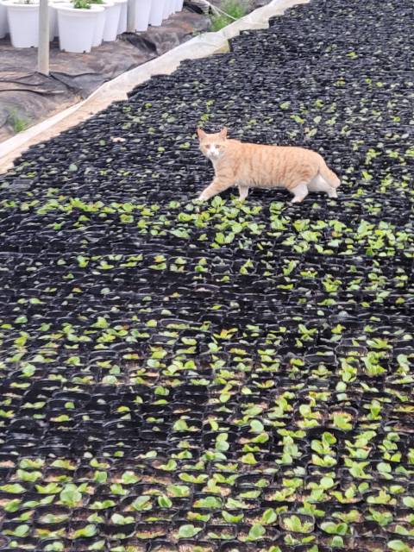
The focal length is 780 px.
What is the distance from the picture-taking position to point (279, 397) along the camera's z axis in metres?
3.82

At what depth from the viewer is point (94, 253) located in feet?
17.2

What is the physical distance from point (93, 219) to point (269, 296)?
163 cm

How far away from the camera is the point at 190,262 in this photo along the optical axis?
16.8 ft

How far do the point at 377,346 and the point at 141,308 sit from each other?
4.50ft

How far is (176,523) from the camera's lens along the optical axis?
308 cm

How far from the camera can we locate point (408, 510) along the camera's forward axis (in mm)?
3137

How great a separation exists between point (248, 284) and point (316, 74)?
504 centimetres

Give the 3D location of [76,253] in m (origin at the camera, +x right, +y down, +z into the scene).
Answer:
(-0.87, -0.15, 5.23)

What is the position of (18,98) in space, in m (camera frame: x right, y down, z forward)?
(-1.96, -1.84, 8.12)

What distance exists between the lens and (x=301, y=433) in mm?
3551

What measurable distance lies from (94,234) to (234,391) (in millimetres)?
2012

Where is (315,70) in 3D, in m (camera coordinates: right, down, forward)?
(1.30, -2.47, 9.38)

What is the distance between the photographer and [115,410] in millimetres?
3734

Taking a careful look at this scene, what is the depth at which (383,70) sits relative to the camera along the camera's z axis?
9.30 m

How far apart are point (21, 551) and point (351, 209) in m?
3.75

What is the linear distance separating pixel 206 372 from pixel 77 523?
118cm

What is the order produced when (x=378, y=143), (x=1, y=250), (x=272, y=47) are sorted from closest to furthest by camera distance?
(x=1, y=250) < (x=378, y=143) < (x=272, y=47)

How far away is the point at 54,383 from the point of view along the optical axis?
3.93m

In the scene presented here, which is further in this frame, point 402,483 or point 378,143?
point 378,143

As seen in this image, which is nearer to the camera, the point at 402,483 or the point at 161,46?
the point at 402,483

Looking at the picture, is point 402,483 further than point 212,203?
No

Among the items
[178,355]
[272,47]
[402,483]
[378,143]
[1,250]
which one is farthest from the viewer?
[272,47]
